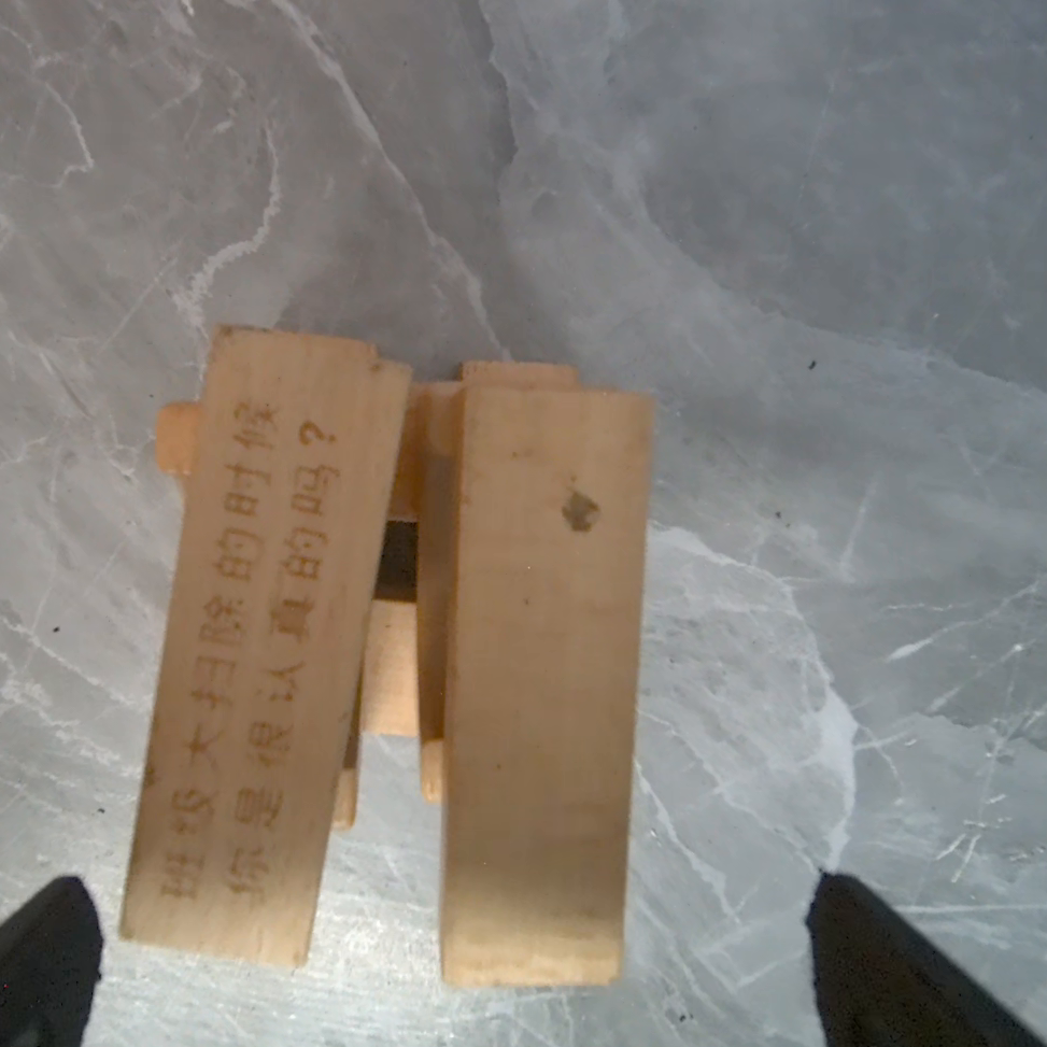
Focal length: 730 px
Give me a length estimate for the printed rectangular bar at (299, 433). Measure in cm. A rough figure will do. -> Around 8 cm
I'm wondering whether the printed rectangular bar at (299, 433) is less wide than 1 cm. True or false? -> False
Estimate depth: the printed rectangular bar at (299, 433). Measure in cm. A rough figure will do. -> Around 9 cm
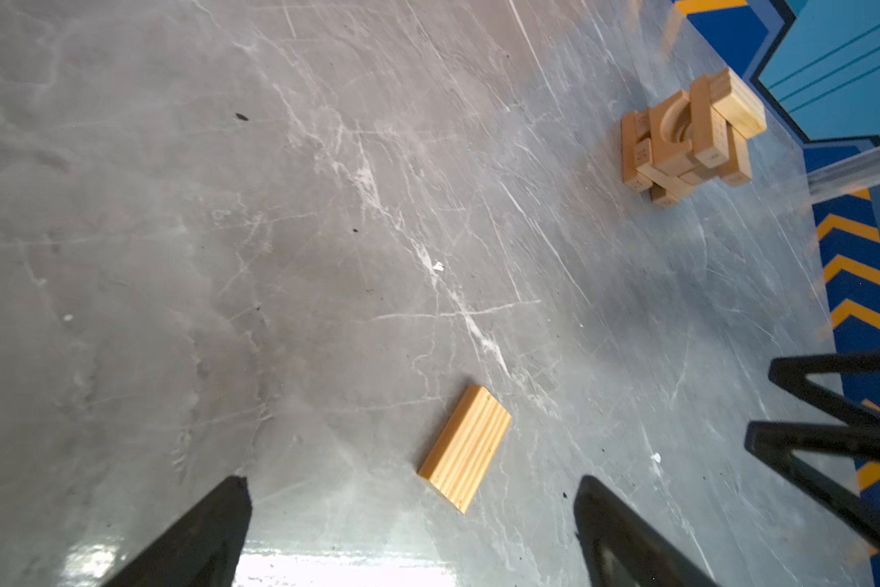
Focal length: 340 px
Give me a length estimate for the grooved slab at (460, 458). Measure in cm. A rough figure will do. -> Around 6 cm
I'm wondering whether the grooved slab at (460, 458) is less wide than 4.6 cm. True or false? -> True
Estimate depth: the grooved slab at (460, 458). Measure in cm. A rough figure will do. -> Around 19 cm
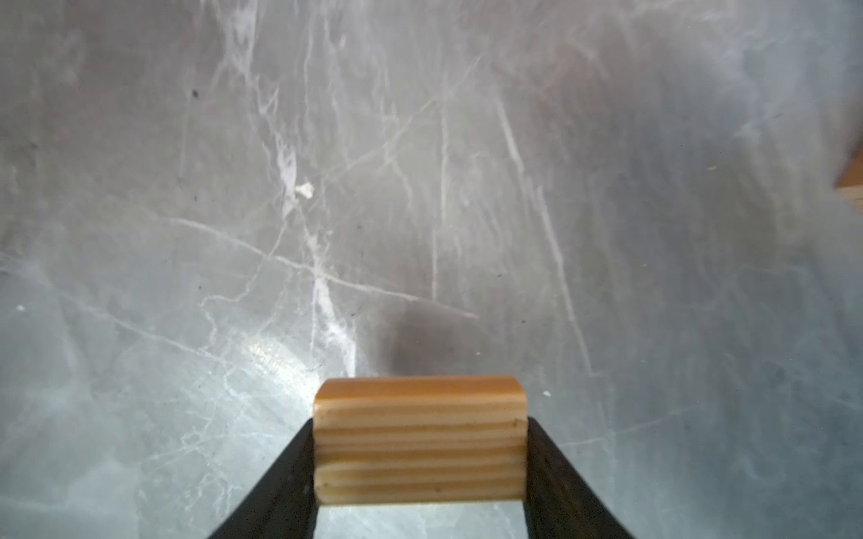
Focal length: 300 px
Give me a length estimate for the grooved wood block at (427, 439). Measure in cm. A rough figure will do. -> Around 6 cm
Estimate depth: the small white fleck at (304, 189). Measure in cm. A rough figure will do. -> Around 13 cm
